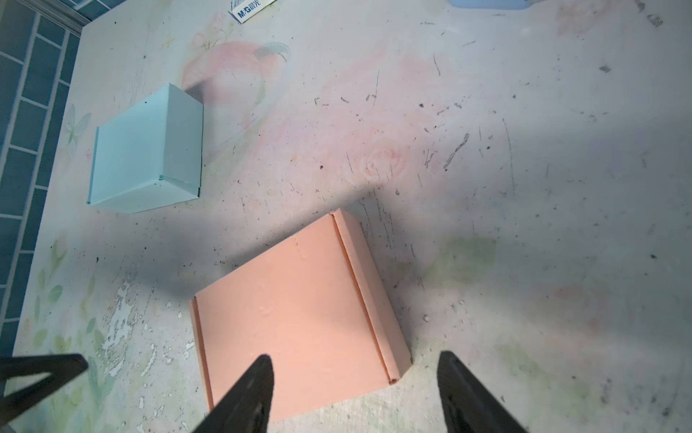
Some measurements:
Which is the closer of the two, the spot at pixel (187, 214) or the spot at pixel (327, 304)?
The spot at pixel (327, 304)

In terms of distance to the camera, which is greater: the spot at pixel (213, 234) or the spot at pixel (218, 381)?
The spot at pixel (213, 234)

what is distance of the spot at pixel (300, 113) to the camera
~240 millimeters

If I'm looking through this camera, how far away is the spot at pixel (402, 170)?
~191 millimeters

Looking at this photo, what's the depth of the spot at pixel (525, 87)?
~164 millimeters

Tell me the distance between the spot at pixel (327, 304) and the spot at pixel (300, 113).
~176 millimeters

